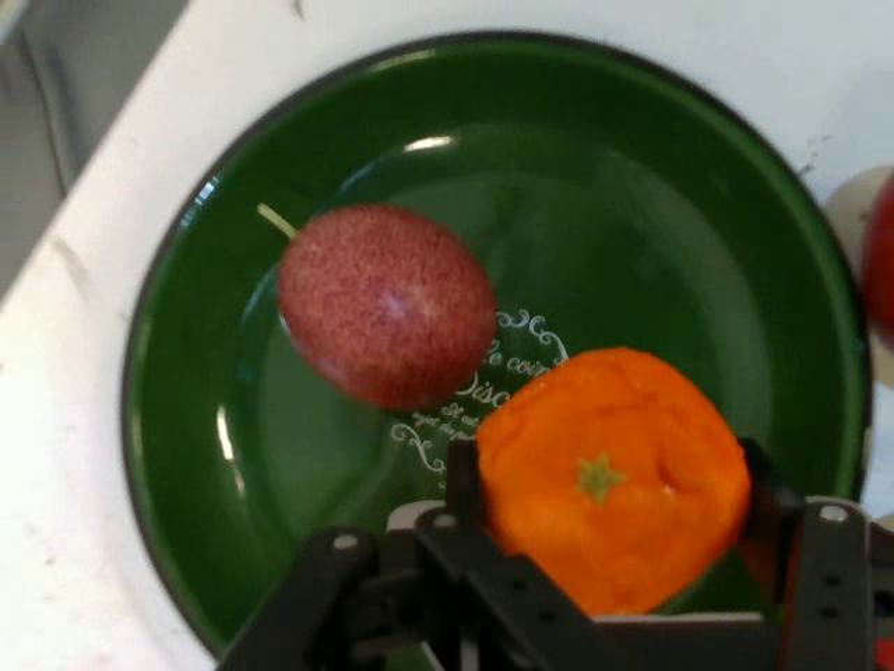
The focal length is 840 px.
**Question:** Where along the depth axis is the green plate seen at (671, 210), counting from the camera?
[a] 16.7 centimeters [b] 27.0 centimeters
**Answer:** b

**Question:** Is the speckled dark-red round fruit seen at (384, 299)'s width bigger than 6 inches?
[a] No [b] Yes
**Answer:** a

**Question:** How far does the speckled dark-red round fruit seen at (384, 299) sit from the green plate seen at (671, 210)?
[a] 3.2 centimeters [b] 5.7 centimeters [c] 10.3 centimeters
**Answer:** c

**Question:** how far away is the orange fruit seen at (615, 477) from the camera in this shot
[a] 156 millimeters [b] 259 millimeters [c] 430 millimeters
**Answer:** a

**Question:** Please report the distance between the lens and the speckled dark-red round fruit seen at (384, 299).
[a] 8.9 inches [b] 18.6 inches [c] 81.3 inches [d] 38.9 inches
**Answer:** a

